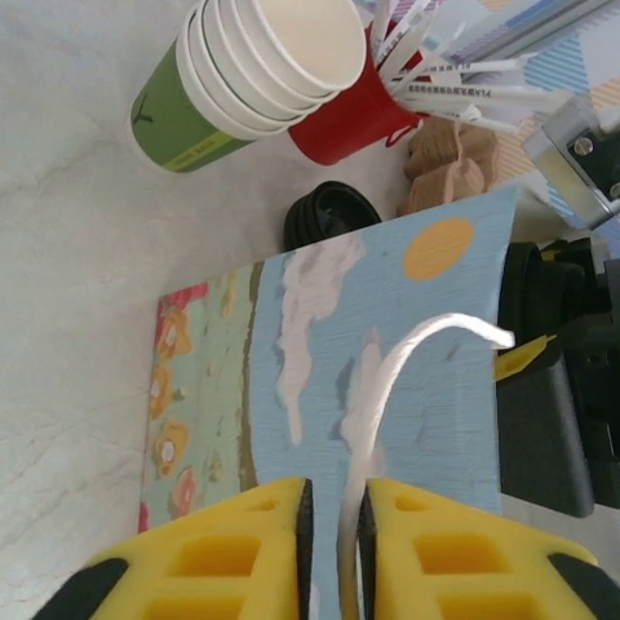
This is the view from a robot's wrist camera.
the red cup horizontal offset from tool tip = 1 in right
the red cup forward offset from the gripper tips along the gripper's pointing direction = 16 in
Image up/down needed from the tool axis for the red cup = up
